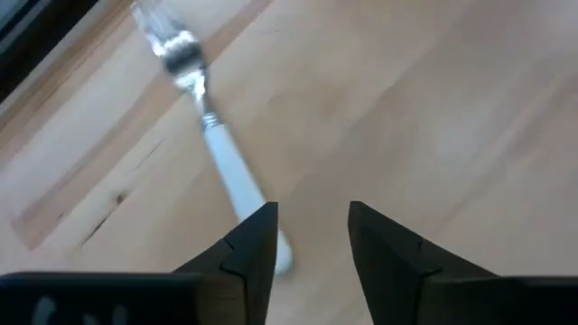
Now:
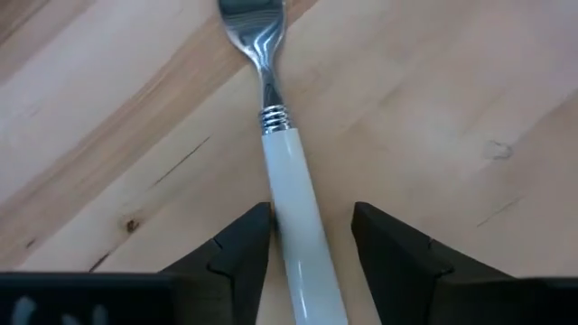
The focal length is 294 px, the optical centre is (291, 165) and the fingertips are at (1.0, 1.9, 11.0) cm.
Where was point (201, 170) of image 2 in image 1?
[160, 161]
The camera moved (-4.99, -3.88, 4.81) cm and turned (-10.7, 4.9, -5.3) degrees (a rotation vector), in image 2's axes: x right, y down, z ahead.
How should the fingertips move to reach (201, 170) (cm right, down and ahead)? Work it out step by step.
Same point in image 1: (160, 161)
Lens distortion: small
Corrected for the turn = (160, 161) rotated by (10.7, -4.9, 5.3) degrees = (128, 90)
Parallax in y = 90 − 170 = -80 px
Pixels from centre = 90 − 165 = -75 px
Depth = (focal length × move down − pixels from centre × move ahead) ÷ parallax = (294 × (-3.88) − (-75) × 4.81) ÷ (-80) = (-1140.72 − (-360.75)) ÷ (-80) = -779.97 ÷ (-80) = 9.7 cm
Right of the camera = (x − centre x) × depth ÷ focal length = (201 − 291) × 9.7 ÷ 294 = -3.0 cm
Down from the camera = (y − centre y) × depth ÷ focal length = (170 − 165) × 9.7 ÷ 294 = 0.2 cm
From the fingertips = (right, down, depth) − fingertips = (-3.0, 0.2, 9.7) − (1.0, 1.9, 11.0) = (-4.0, -1.7, -1.3) cm
Between the fingers? no
